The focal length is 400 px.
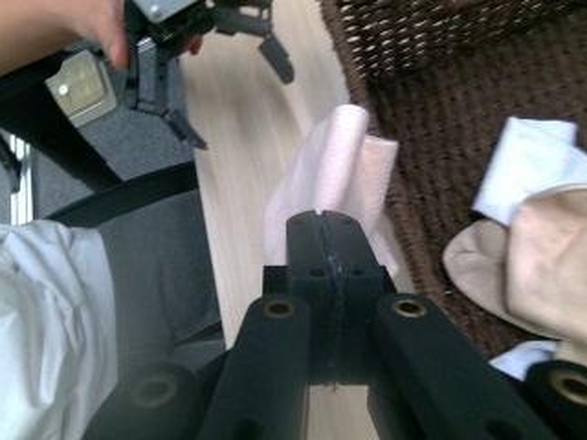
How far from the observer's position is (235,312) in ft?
1.081

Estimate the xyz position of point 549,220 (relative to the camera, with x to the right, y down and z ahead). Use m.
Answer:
(0.170, 0.001, 0.268)

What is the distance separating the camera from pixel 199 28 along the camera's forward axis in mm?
312

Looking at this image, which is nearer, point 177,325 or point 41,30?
point 41,30

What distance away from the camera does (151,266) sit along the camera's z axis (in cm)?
44.8

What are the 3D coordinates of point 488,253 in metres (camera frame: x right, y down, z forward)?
(0.139, 0.024, 0.285)

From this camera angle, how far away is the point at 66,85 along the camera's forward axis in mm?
1303

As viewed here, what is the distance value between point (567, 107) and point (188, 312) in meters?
0.412

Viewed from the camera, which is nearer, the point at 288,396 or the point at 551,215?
the point at 288,396

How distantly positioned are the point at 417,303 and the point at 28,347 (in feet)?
1.264

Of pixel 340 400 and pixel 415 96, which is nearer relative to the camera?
pixel 340 400

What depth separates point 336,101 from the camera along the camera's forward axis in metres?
0.366

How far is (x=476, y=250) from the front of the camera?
289mm

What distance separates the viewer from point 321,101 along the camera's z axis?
37.1 centimetres

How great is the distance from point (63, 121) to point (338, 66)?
1.234ft

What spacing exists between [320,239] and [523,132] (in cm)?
26.7

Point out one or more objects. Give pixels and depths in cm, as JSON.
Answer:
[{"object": "pale pink cloth", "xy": [327, 180], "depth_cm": 13.9}]

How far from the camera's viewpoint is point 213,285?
0.457 metres
